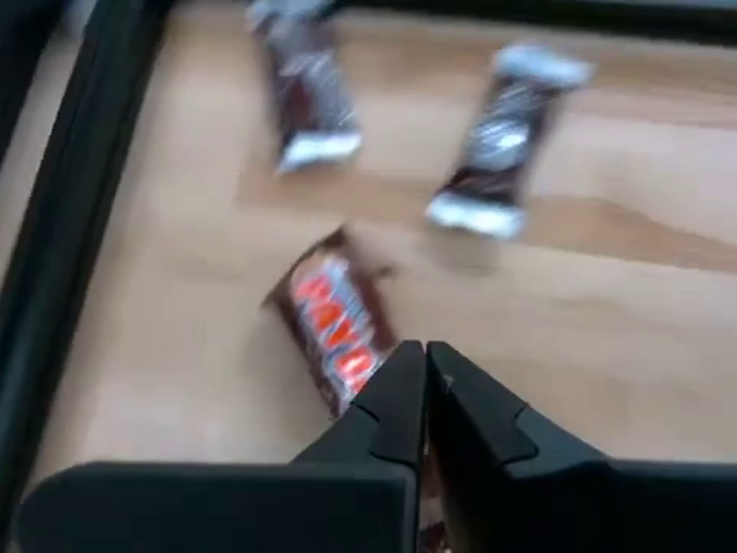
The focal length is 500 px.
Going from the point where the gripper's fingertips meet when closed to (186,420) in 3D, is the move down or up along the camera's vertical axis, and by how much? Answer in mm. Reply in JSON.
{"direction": "down", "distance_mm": 32}

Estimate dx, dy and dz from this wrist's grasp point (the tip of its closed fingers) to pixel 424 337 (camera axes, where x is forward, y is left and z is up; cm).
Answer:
(7.2, -0.7, -0.2)

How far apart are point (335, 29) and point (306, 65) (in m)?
0.025

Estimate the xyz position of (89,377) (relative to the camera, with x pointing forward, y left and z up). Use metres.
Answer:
(0.190, 0.106, -0.038)

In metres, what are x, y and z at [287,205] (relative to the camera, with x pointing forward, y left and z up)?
(0.198, 0.032, 0.028)

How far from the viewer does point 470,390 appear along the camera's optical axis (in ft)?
0.260

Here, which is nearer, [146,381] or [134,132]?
[146,381]

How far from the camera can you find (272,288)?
0.190m

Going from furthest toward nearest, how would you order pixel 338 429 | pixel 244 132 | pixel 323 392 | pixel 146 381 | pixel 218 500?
pixel 244 132 → pixel 146 381 → pixel 323 392 → pixel 338 429 → pixel 218 500

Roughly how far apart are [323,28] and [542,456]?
0.668 feet

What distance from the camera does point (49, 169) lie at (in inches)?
7.49

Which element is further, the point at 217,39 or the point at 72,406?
the point at 217,39

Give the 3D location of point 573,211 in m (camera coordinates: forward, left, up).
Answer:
(0.186, -0.078, 0.025)

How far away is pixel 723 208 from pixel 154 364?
0.221 metres

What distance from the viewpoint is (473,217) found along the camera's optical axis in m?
0.179

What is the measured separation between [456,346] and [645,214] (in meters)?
0.087

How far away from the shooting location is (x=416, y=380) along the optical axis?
8.3 cm

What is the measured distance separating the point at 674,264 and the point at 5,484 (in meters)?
0.252

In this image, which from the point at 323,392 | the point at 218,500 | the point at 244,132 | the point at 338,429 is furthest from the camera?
the point at 244,132

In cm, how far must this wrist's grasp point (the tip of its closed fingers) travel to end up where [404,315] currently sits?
7.4

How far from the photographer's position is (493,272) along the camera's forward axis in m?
0.184

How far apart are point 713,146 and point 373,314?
0.478ft

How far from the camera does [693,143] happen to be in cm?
18.7

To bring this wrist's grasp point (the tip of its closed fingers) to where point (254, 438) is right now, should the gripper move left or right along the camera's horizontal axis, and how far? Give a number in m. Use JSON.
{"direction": "left", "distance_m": 0.054}

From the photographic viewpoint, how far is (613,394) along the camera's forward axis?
0.556ft

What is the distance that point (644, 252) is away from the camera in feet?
0.589

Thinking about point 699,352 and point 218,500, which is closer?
point 218,500
